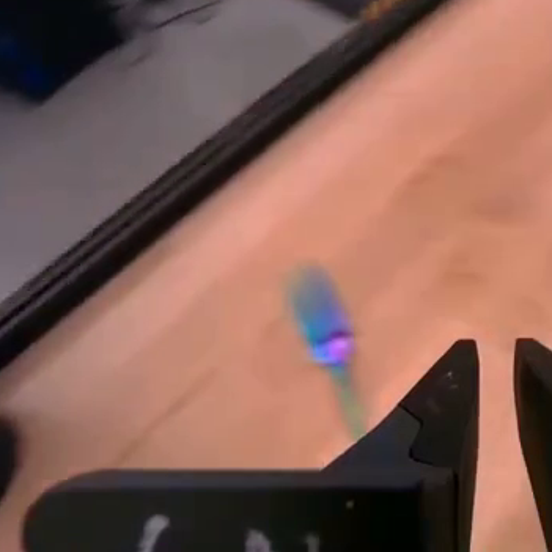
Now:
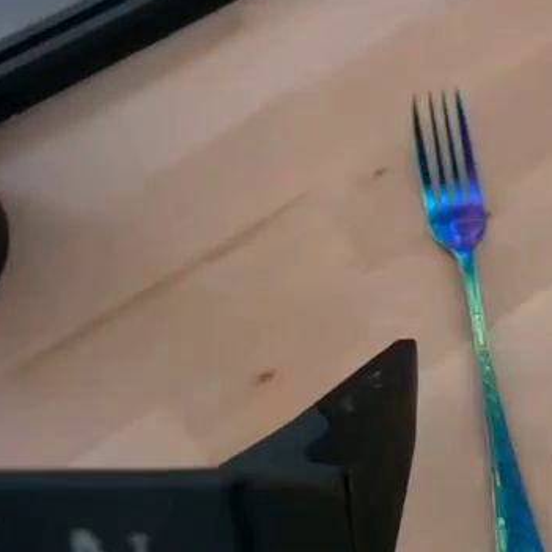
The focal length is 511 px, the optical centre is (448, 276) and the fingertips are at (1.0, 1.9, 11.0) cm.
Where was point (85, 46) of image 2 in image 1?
[57, 299]
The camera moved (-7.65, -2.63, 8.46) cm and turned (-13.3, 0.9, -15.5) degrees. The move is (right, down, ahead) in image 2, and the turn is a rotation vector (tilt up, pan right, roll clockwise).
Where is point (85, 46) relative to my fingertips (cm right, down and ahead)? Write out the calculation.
Same point in image 1: (57, 299)
Lens distortion: small, but the shift is too small to rely on once the turn is undone
Depth ≈ 23.5 cm
Right of the camera ≈ -16.9 cm
Down from the camera ≈ -10.8 cm
From the fingertips = (right, down, depth) - fingertips = (-16.9, -10.8, 23.5) - (1.0, 1.9, 11.0) = (-17.9, -12.7, 12.5) cm
Between the fingers? no
